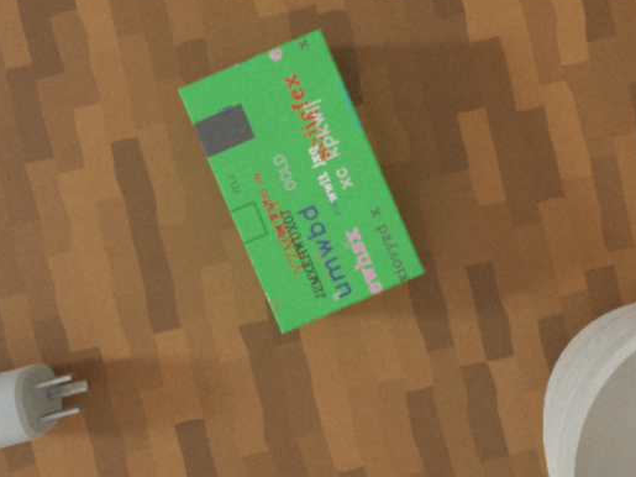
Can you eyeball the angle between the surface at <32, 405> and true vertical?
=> around 0 deg
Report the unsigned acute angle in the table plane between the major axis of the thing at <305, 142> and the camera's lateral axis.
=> around 67 deg
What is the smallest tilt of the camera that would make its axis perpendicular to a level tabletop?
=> around 5 deg
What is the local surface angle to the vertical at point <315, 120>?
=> around 90 deg
